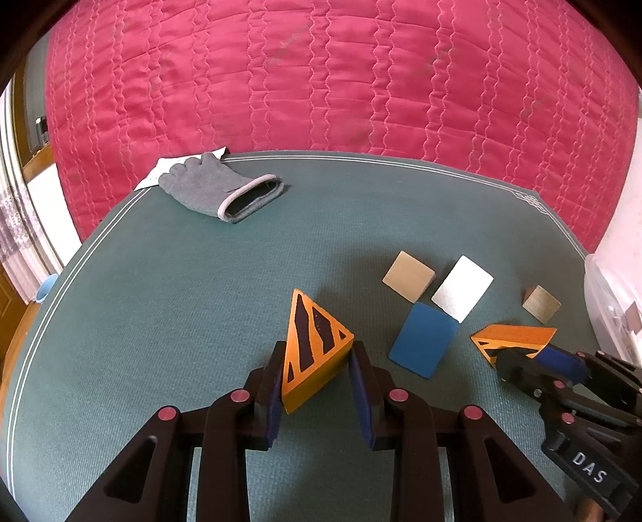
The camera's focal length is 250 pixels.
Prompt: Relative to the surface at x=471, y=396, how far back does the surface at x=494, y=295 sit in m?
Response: 0.060 metres.

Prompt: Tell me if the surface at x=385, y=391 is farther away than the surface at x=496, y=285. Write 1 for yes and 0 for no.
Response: 0

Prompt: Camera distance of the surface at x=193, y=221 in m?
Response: 0.239 metres.

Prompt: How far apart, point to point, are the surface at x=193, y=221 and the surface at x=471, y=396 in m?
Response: 0.287 metres.

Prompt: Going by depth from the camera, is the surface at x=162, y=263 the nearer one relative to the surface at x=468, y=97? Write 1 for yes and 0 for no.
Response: 1

